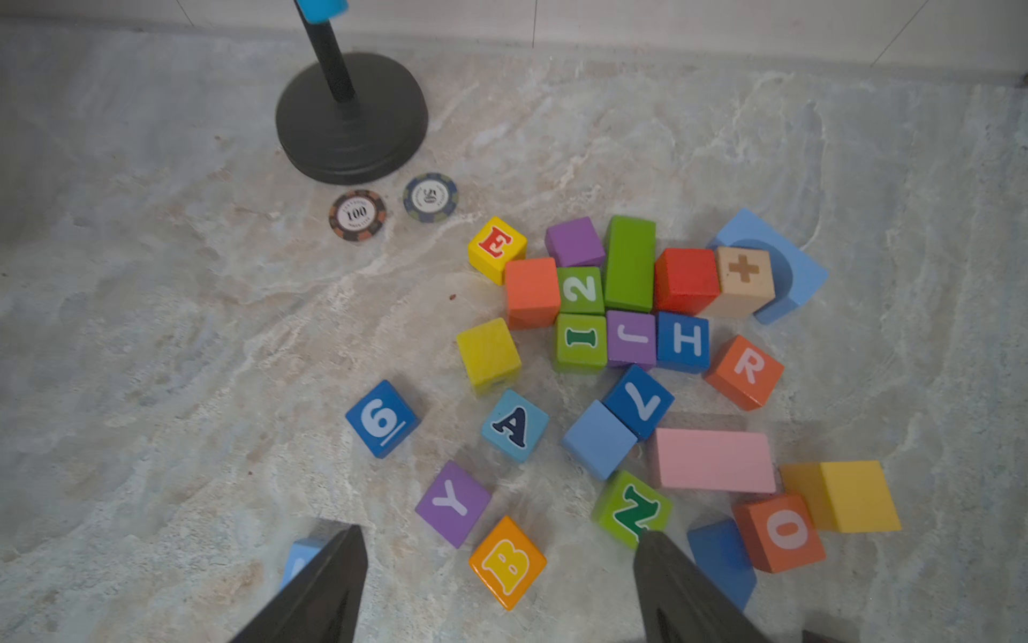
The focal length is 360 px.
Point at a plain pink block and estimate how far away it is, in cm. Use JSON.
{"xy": [719, 461], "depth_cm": 19.6}
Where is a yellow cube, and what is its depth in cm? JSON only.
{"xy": [844, 490], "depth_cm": 17.8}
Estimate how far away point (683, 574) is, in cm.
7.5
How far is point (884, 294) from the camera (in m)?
0.24
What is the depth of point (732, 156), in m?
0.28
